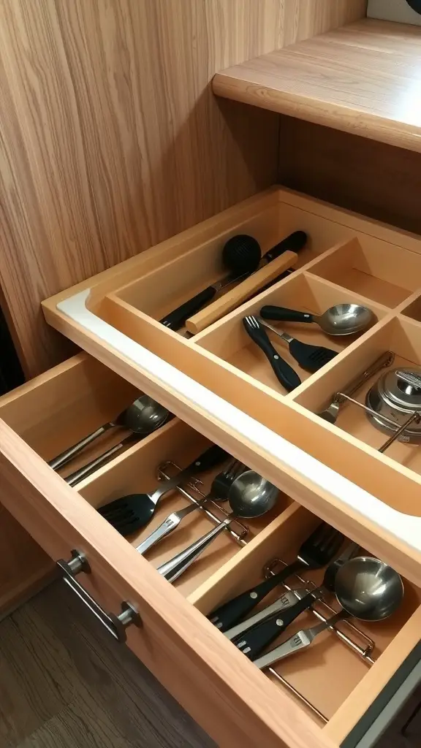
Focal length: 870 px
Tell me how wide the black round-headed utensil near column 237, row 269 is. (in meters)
0.05 m

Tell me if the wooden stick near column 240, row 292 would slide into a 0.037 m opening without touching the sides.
yes

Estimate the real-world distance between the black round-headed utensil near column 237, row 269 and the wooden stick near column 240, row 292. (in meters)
0.07 m

